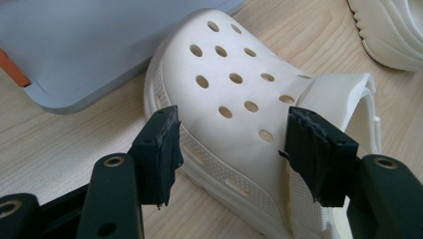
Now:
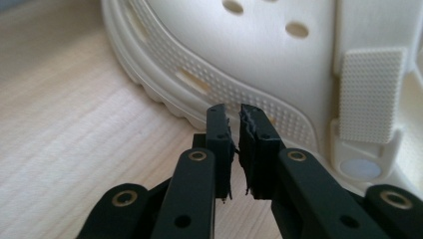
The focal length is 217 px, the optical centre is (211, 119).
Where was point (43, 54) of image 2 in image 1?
[109, 136]
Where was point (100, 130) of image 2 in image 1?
hidden
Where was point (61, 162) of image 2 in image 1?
hidden
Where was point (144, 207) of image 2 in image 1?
on the gripper
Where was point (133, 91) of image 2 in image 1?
hidden
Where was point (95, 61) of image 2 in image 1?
hidden
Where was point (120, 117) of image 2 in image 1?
hidden
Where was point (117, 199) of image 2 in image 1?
on the gripper
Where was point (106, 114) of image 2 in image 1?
hidden
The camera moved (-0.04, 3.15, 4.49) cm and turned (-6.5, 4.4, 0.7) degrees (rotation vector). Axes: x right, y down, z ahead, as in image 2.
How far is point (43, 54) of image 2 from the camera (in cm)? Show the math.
In image 1: (109, 136)
Lens distortion: small
With the camera's turn undone = (109, 136) rotated by (6.5, -4.4, -0.7) degrees = (88, 113)
Disparity in y = 113 - 54 = 59 px
Pixels from centre = 113 - 119 = -6 px
Depth = (focal length * move down - pixels from centre * move ahead) / disparity = (217 * 3.15 - (-6) * 4.49) / 59 = (683.55 - (-26.94)) / 59 = 710.49 / 59 = 12.0 cm
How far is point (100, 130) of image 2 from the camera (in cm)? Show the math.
In image 1: hidden, so can't triangulate
Estimated depth ~ 11.8 cm
